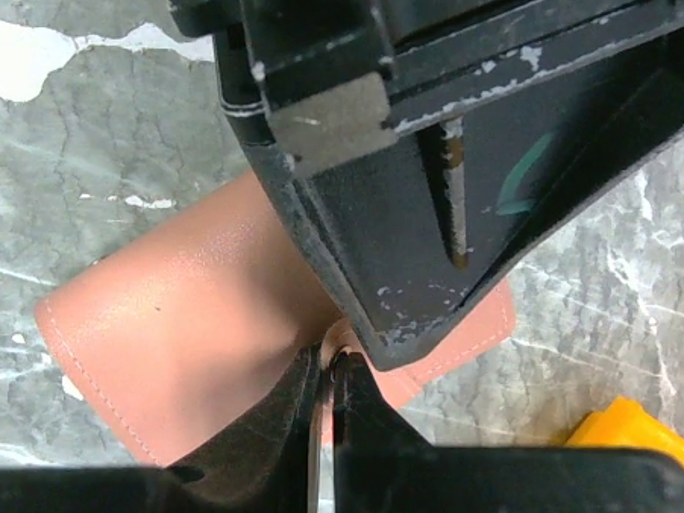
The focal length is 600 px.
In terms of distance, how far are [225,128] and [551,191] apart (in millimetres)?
79

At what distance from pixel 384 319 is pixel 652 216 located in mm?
128

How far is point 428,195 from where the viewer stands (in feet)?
0.31

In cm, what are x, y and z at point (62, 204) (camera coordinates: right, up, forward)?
(-6.5, 1.2, 14.0)

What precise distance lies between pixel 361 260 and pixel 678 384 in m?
0.19

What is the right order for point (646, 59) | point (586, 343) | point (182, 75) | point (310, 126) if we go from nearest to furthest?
point (310, 126)
point (646, 59)
point (182, 75)
point (586, 343)

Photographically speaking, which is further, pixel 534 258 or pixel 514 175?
pixel 534 258

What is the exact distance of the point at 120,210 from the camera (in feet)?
0.47

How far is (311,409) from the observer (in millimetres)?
104

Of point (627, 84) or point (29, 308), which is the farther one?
point (29, 308)

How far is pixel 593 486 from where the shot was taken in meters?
0.03

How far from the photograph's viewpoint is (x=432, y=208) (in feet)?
0.32

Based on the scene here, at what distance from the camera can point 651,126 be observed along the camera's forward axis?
8.8 centimetres

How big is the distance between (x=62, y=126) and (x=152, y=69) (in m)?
0.02

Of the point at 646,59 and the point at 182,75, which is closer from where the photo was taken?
the point at 646,59

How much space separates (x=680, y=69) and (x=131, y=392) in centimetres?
12.8

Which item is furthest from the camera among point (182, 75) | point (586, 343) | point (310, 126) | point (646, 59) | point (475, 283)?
point (586, 343)

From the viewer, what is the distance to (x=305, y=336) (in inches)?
6.21

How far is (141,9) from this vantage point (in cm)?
13.2

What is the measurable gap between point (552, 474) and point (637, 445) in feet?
0.59

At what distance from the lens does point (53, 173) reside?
137 mm

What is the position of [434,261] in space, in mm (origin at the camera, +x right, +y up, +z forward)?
(17, -1, 109)

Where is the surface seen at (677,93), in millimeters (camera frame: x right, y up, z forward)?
(48, 23, 85)
